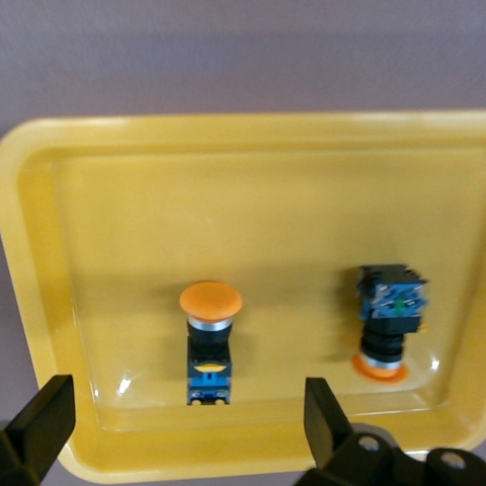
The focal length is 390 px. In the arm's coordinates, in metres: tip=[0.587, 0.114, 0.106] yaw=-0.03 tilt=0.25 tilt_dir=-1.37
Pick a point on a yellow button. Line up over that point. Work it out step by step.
Yellow button: pixel (208, 301)
Going straight down, the gripper lands at: (192, 283)
Gap right in the image ≈ 0.009 m
Gap up in the image ≈ -0.006 m
Image right, in the arm's axes = (cos(yaw), sin(yaw)) = (cos(-0.03), sin(-0.03)) = (1.000, -0.030)
Image up, in the arm's axes = (-sin(yaw), cos(yaw)) = (0.030, 1.000)
Move = gap right * image right + gap up * image up = 0.009 * (1.000, -0.030) + (-0.006) * (0.030, 1.000) = (0.009, -0.006) m
New position = tip + move = (0.587, 0.114) + (0.009, -0.006) = (0.596, 0.108) m
Length of the move = sqrt(0.009^2 + (-0.006)^2) = 0.011 m
Lined up before moving (within 0.02 m)? 0.011 < 0.02, so yes
